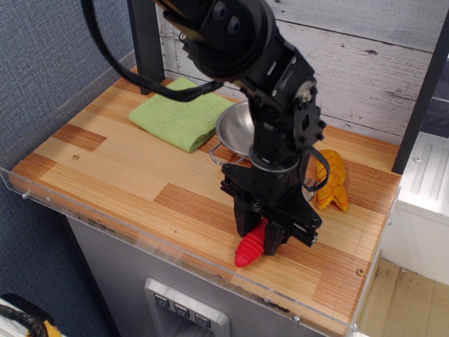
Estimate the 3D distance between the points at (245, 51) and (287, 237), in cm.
23.0
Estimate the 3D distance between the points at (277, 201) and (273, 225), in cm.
2.4
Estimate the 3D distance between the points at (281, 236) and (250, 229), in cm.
5.4
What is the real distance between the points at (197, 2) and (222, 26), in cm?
1.8
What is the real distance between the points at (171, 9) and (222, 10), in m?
0.03
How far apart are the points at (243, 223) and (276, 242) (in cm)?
3.8
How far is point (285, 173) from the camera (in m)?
0.33
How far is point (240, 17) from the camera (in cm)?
20.3
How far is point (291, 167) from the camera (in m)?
0.33
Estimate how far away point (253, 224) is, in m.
0.41
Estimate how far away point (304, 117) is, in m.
0.29
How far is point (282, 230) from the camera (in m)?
0.36
